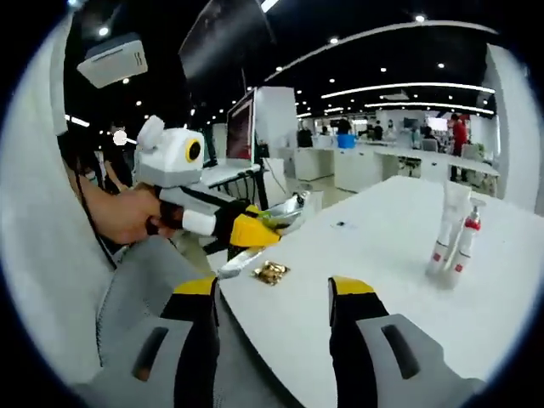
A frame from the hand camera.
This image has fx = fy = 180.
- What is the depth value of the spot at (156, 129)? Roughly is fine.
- Roughly 15 cm.
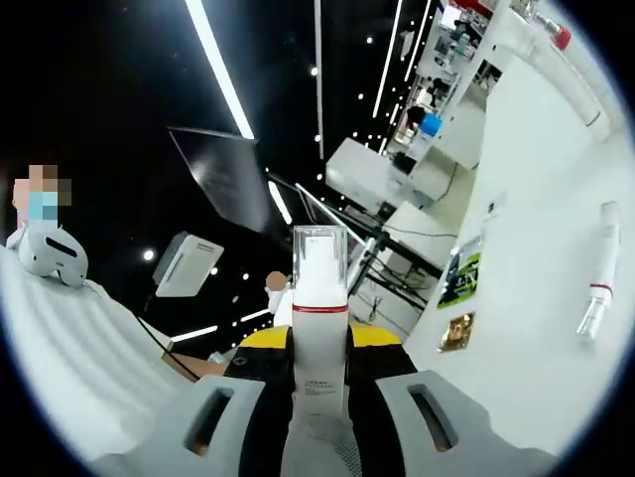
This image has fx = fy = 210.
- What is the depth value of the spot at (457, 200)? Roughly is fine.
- Roughly 240 cm.
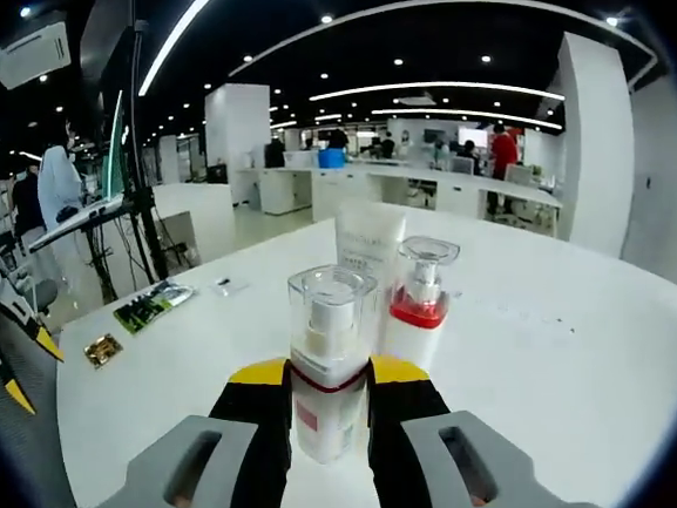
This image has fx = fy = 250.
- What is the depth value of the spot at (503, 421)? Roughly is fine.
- Roughly 16 cm.
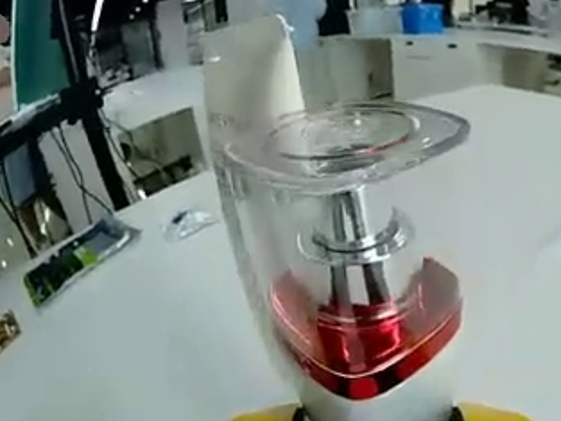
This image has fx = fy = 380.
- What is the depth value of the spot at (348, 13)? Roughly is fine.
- Roughly 307 cm.
